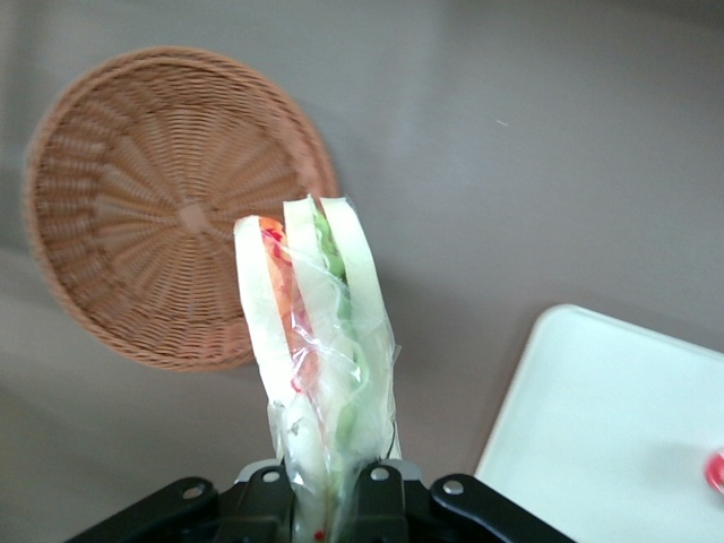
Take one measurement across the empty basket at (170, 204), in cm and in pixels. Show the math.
Physical size ~ 28.6 cm
Edge pixels: (96, 336), (239, 64)
Apparent size = sqrt((239 - 96)**2 + (336 - 64)**2) = 307 px
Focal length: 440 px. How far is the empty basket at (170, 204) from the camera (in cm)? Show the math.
Depth = focal length * physical size / apparent size = 440 * 28.6 / 307 = 41.0 cm
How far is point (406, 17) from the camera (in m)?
0.414
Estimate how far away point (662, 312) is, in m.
0.446
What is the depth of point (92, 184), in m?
0.435
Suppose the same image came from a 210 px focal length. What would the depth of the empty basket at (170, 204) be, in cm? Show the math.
Depth = focal length * physical size / apparent size = 210 * 28.6 / 307 = 19.6 cm
